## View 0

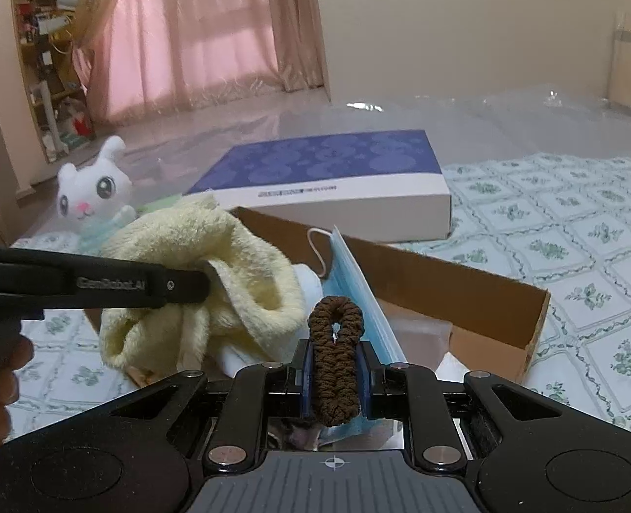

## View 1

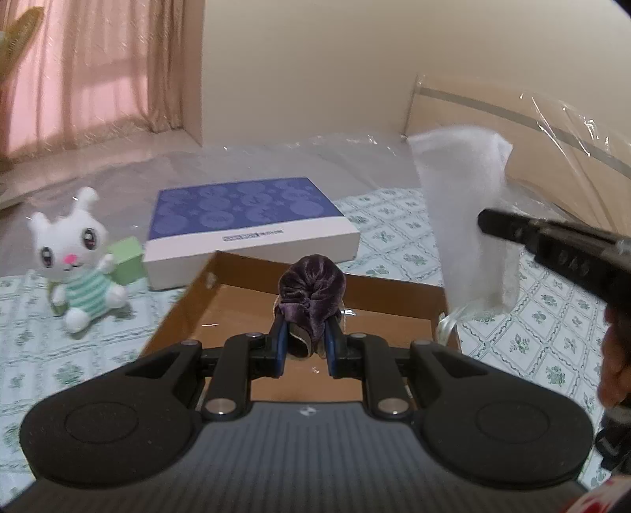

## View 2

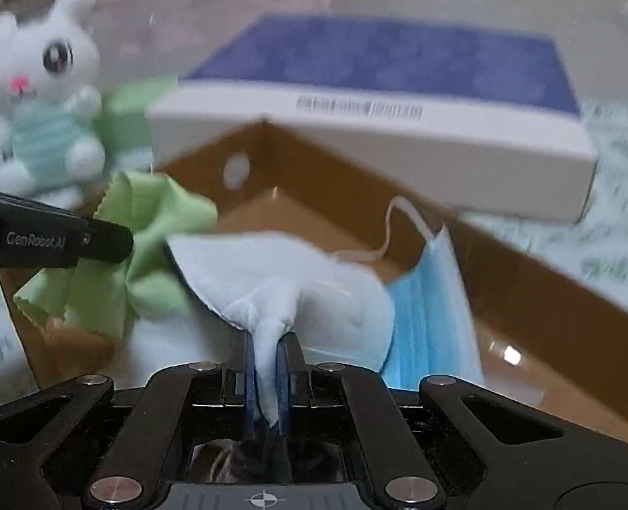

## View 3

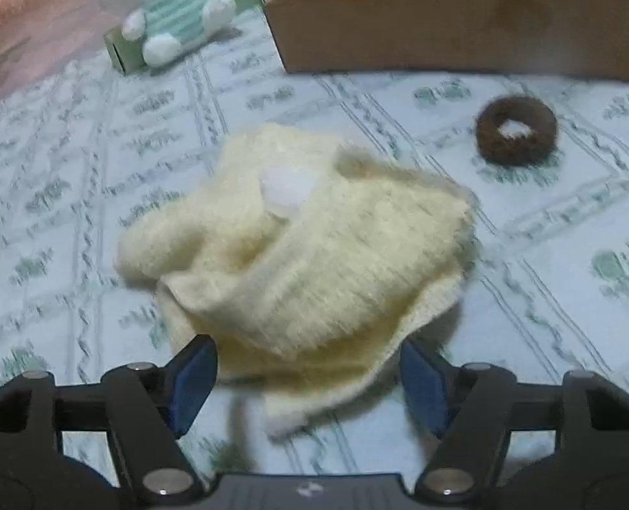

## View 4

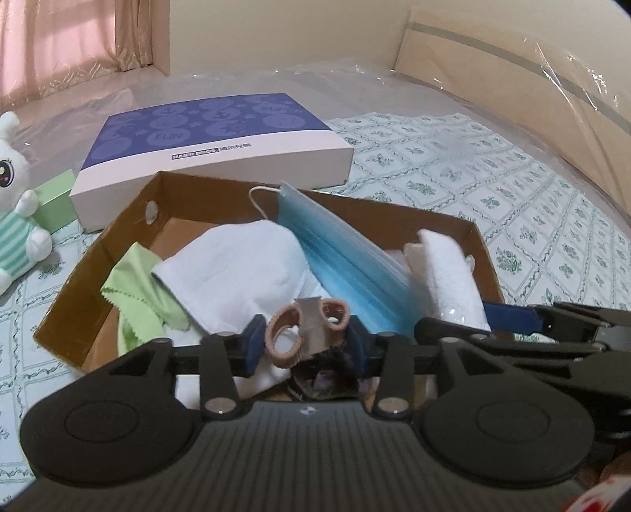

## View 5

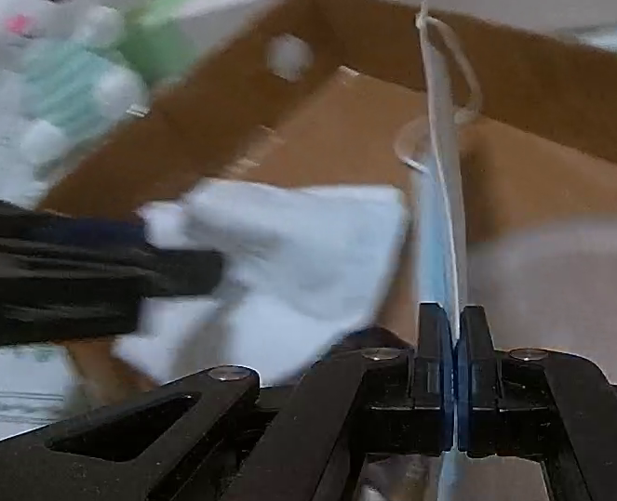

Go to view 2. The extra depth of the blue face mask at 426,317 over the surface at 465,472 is 17 centimeters.
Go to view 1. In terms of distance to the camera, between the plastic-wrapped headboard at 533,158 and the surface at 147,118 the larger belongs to the surface at 147,118.
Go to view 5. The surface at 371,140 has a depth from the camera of 36 centimeters.
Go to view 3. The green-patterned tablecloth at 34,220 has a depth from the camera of 33 centimeters.
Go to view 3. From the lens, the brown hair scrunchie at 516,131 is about 25 centimeters away.
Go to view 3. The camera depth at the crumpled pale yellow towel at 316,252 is 16 centimeters.
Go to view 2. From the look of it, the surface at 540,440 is 7 centimeters from the camera.
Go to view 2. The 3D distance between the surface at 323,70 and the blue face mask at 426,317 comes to 27 centimeters.
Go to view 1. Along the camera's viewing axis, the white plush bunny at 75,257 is 31 centimeters out.
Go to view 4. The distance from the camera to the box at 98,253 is 20 centimeters.
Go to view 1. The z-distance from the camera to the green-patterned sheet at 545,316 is 41 centimeters.
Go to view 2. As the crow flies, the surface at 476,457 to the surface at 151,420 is 5 centimeters.
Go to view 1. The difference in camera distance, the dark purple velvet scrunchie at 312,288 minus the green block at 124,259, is -26 centimeters.
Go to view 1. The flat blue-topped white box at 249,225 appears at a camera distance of 49 centimeters.
